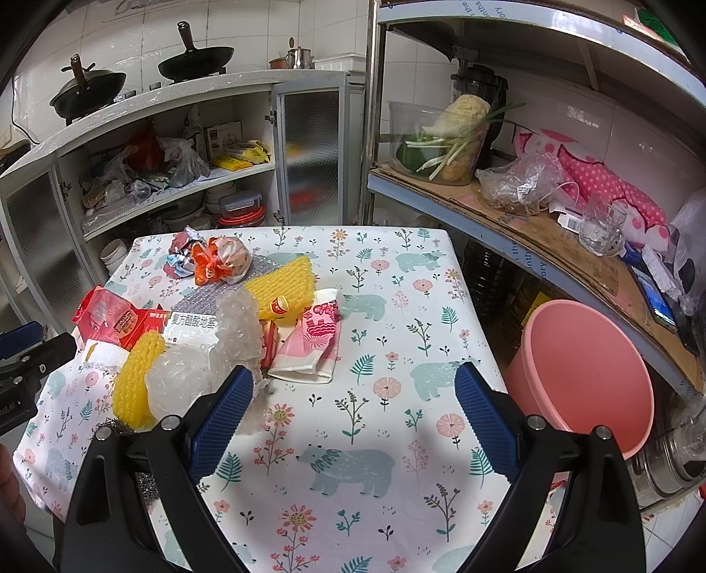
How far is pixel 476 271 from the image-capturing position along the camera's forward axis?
70.1cm

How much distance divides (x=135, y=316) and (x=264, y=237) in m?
0.210

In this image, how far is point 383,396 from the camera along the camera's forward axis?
204 mm

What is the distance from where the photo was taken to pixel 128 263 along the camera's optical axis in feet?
1.039

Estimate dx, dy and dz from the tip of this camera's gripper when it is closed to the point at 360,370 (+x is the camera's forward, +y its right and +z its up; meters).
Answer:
(0.095, 0.004, -0.031)

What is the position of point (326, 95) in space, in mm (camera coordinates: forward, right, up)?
(546, -69, 485)

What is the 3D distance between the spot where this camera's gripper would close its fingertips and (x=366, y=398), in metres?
0.088

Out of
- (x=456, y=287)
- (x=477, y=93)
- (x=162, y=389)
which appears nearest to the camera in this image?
(x=162, y=389)

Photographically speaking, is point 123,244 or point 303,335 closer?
point 303,335

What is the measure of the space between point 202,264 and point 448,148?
455 millimetres

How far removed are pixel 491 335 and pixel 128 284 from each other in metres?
0.849

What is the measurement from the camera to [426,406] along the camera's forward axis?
0.196 m

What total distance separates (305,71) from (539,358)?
3.345 feet

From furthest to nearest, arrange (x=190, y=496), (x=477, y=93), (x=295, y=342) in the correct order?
(x=477, y=93), (x=295, y=342), (x=190, y=496)

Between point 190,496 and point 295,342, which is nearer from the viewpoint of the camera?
point 190,496

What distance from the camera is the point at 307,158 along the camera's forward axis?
73.8 centimetres

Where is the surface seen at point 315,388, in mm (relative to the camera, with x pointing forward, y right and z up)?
(208, -31, -79)

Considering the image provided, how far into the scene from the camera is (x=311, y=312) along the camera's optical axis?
0.769 feet

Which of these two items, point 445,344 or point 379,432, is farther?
point 445,344

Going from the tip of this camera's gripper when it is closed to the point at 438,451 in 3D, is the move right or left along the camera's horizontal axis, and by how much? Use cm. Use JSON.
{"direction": "right", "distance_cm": 6.0}

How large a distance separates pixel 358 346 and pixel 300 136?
725 millimetres

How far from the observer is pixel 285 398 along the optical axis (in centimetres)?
19.9

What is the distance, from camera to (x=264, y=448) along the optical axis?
16.4 cm

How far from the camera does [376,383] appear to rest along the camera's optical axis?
0.214m

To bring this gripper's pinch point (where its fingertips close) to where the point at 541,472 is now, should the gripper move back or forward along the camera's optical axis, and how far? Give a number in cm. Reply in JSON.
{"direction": "back", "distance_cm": 8.5}

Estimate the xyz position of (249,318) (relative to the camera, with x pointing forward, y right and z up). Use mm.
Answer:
(172, -70, -19)

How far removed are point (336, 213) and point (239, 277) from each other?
0.495m
